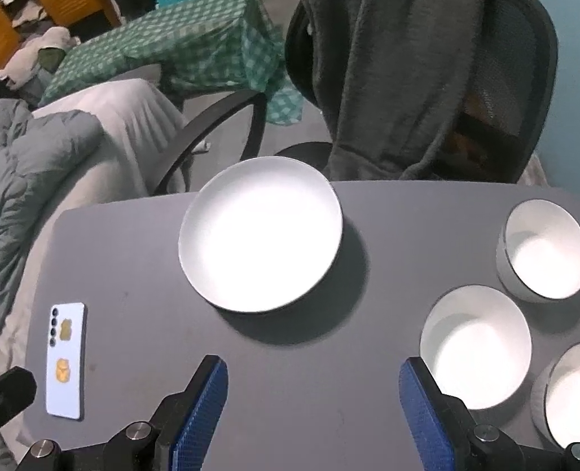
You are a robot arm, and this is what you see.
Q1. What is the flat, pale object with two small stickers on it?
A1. A mobile phone

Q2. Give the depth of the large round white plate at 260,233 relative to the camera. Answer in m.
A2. 0.360

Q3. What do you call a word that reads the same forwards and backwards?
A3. A palindrome

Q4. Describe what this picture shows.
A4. A robot gripper is held over a grey table with a white plate, three white cups and a phone on it, with a black chair and a bed behind.

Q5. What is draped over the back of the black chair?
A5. A dark grey piece of fabric is draped over the back of the chair.

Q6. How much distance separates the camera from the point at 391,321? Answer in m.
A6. 0.317

